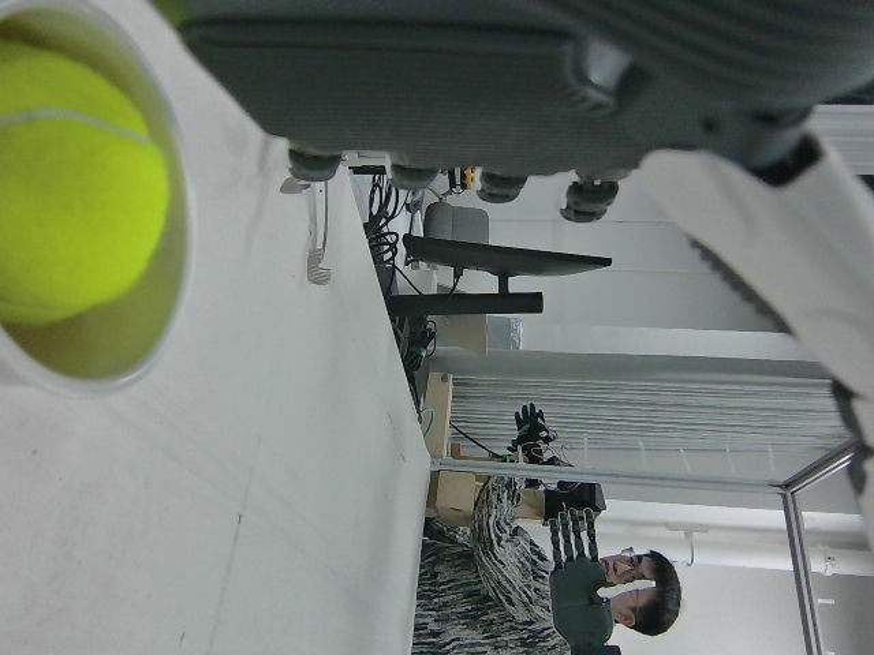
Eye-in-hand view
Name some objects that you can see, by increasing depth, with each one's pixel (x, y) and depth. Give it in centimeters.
1. yellow tennis ball: [85, 190]; 15.9 cm
2. white cup: [103, 350]; 17.3 cm
3. black computer monitor: [503, 262]; 102.0 cm

